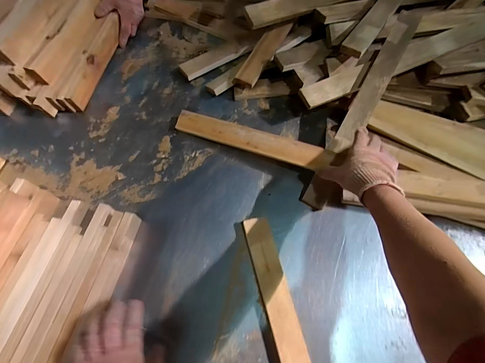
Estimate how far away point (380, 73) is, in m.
0.606
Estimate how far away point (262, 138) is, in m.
0.609
